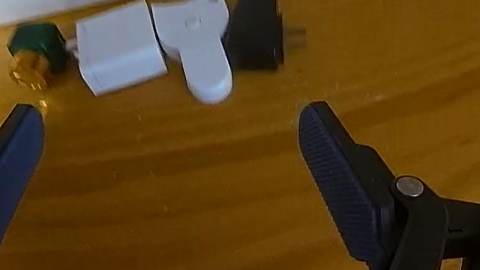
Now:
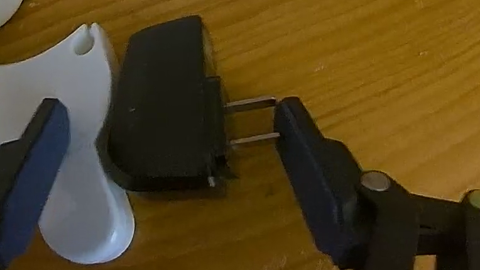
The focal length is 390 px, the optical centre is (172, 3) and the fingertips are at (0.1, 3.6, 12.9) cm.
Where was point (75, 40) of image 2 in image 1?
out of view
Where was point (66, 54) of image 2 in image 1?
[203, 1]
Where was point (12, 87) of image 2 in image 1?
[170, 16]
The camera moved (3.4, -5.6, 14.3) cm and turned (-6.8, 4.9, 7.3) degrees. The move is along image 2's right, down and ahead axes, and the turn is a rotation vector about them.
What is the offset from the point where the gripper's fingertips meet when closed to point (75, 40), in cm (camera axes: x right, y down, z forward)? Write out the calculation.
Same point in image 1: out of view, so can't triangulate
Depth by eye ≈ 14.5 cm
Right of the camera = (x - centre x) · depth / focal length = (75 - 172) · 14.5 / 390 = -3.6 cm
Down from the camera = (y - centre y) · depth / focal length = (40 - 3) · 14.5 / 390 = 1.4 cm
From the fingertips = (right, down, depth) - fingertips = (-3.6, 1.4, 14.5) - (0.1, 3.6, 12.9) = (-3.7, -2.2, 1.6) cm
Between the fingers? no
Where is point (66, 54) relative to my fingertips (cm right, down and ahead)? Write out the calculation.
Same point in image 1: (203, 1)
Lens distortion: small
Without the rotation = (203, 1) rotated by (6.8, -4.9, -7.3) degrees = (166, -47)
Parallax in y = -47 - 54 = -101 px
Pixels from centre = -47 - 3 = -50 px
Depth = (focal length · move down - pixels from centre · move ahead) / parallax = (390 · (-5.6) - (-50) · 14.3) / (-101) = (-2184 - (-715)) / (-101) = -1469 / (-101) = 14.5 cm
Right of the camera ≈ -4.1 cm
Down from the camera ≈ 2.0 cm
From the fingertips = (right, down, depth) - fingertips = (-4.1, 2.0, 14.5) - (0.1, 3.6, 12.9) = (-4.2, -1.6, 1.6) cm
Between the fingers? no
